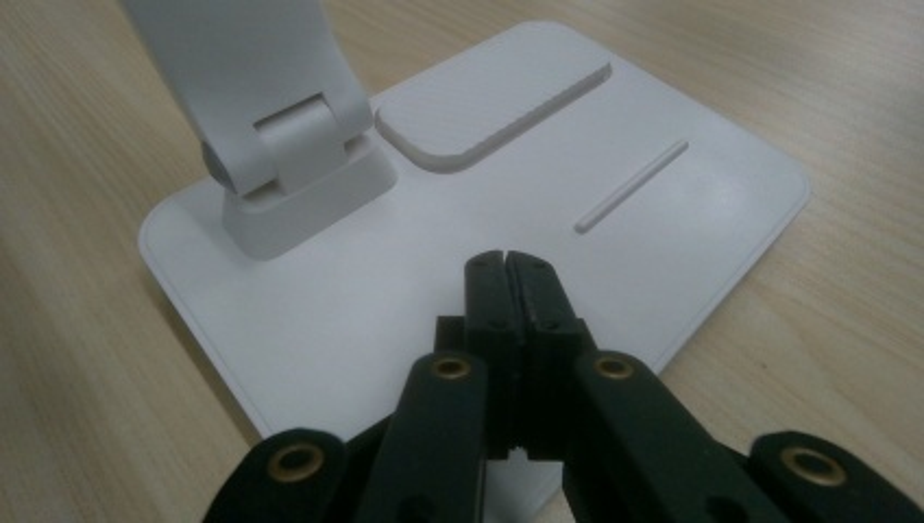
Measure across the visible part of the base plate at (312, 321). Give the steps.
True size ≈ 18.0 cm
Edges: (201, 343), (796, 165)
Size in pixels = √((796 - 201)² + (343 - 165)²) = 621 px
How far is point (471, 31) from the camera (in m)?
0.223
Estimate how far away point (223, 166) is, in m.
0.104
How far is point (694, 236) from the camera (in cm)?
13.3
